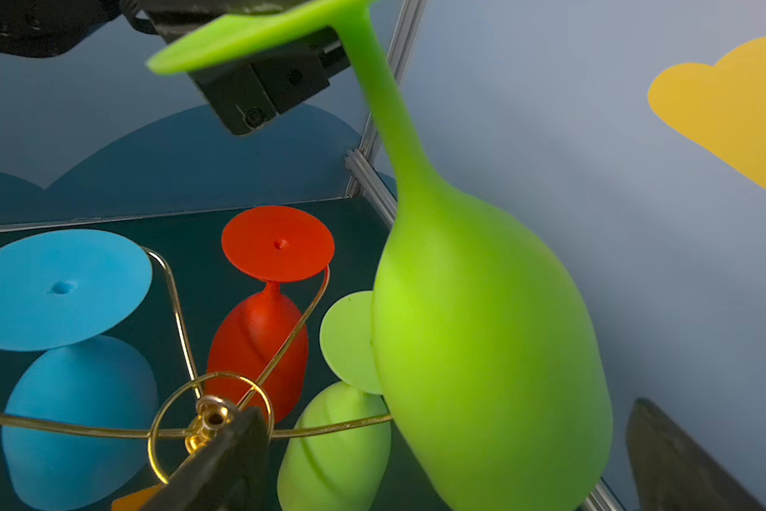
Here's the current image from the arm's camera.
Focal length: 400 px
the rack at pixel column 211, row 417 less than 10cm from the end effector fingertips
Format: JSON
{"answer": false}

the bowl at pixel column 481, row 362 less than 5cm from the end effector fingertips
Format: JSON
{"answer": true}

